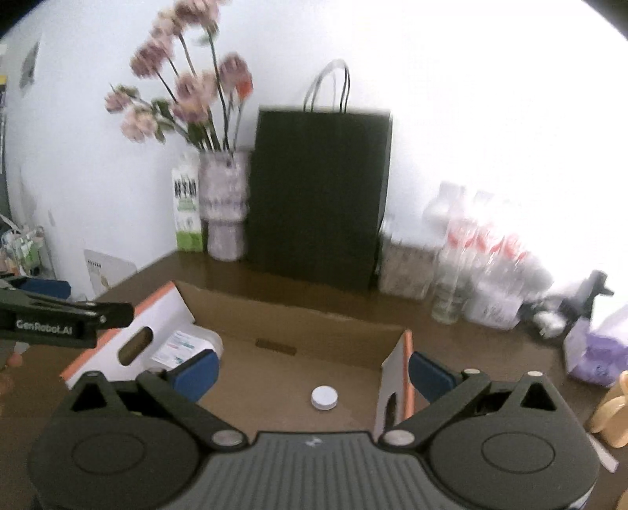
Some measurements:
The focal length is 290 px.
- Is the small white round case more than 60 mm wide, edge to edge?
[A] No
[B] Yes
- [A]
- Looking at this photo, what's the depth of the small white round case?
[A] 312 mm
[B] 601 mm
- [A]
